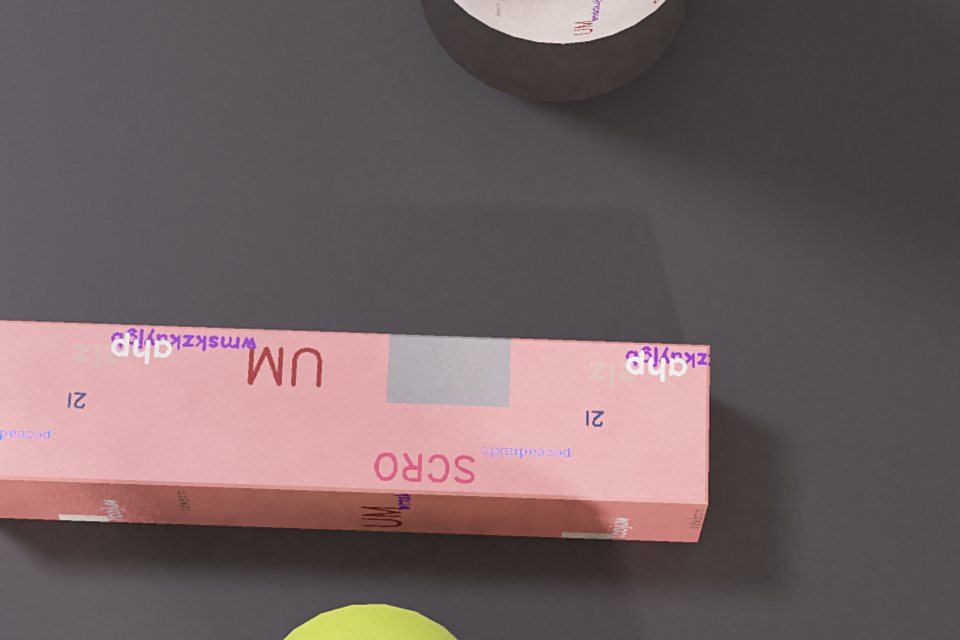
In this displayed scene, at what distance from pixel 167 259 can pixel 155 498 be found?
7.8 cm

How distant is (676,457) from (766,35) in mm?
142

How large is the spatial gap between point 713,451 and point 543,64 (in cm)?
11.3

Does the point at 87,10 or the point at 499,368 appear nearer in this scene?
the point at 499,368

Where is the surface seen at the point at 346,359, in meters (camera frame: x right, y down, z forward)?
(-0.034, 0.010, 0.853)

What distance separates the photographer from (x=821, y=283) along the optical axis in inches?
35.51

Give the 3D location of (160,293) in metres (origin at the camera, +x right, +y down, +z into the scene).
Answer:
(-0.086, -0.007, 0.899)

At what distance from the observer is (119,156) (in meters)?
0.912

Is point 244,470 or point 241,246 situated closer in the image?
point 244,470

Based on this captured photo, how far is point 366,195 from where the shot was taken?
90.9 centimetres

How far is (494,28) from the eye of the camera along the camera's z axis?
0.882 m

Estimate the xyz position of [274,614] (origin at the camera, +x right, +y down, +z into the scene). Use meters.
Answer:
(-0.054, 0.077, 0.870)

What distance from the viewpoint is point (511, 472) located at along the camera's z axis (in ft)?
2.769

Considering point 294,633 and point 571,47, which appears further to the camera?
point 571,47

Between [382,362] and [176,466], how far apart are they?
2.31 inches

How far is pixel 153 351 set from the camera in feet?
2.800

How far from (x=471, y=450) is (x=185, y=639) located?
92 mm

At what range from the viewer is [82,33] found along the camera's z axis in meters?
0.923

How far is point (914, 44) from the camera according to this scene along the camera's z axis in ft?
3.035

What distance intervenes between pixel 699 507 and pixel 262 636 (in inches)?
4.71

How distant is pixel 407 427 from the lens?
84.8 cm
